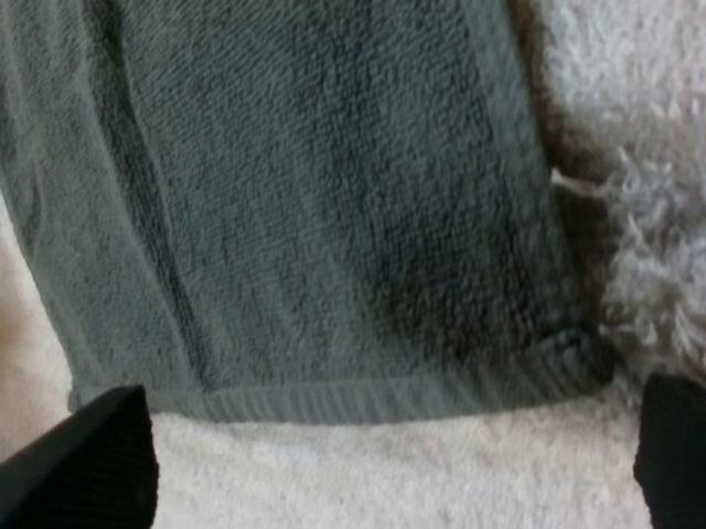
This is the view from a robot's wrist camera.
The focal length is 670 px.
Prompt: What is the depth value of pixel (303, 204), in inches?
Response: Roughly 7.2 in.

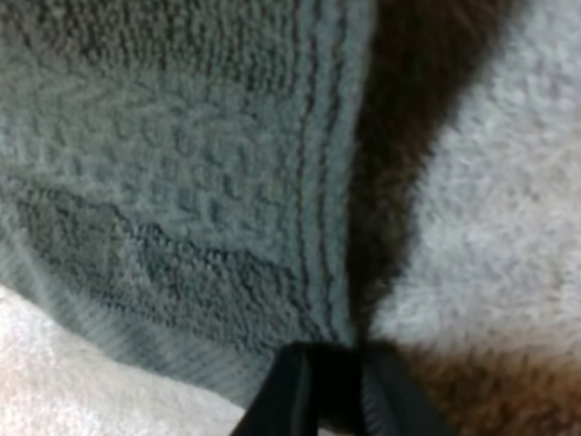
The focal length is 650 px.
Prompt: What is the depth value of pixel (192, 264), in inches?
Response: Roughly 4.9 in.

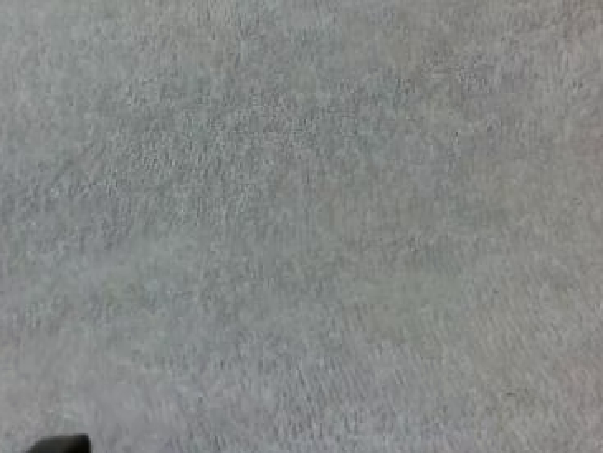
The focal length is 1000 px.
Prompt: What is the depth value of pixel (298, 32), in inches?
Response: Roughly 14.0 in.

